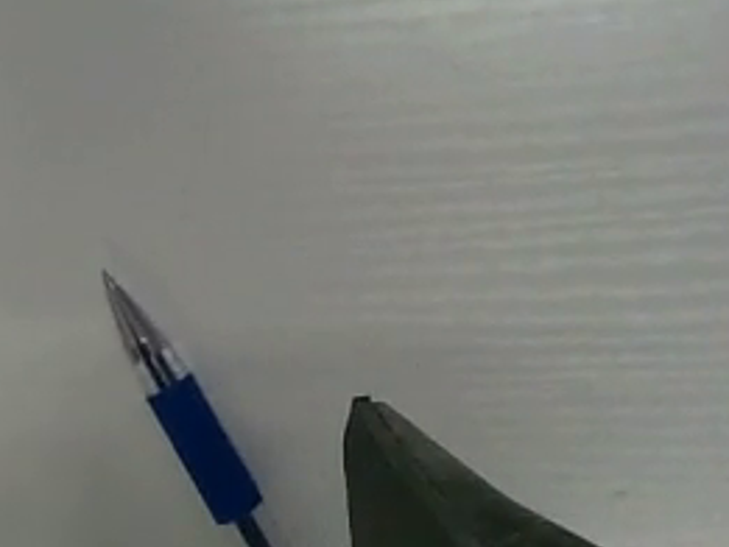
Can you tell how far point x=93, y=124 is from the camera, in metres? Format: JSON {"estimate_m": 0.214}
Measure how far point x=210, y=54 and point x=411, y=224 are from each other. Give it in metres. Format: JSON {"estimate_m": 0.051}
Estimate the distance from the camera to point x=210, y=54. Give it in metres. Format: JSON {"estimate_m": 0.213}
Point x=146, y=12 — depth, in metres? Format: JSON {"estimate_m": 0.212}
At what distance from the camera does point x=411, y=224 appear, in metres? Format: JSON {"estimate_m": 0.215}
How far from the camera would you say point x=406, y=219 is, in metres? Format: JSON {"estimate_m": 0.215}
From the camera, how far is point x=627, y=300, in metres? Format: JSON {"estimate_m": 0.216}
0.1 m — is point x=529, y=227 closer than that to the camera? Format: JSON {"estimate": false}
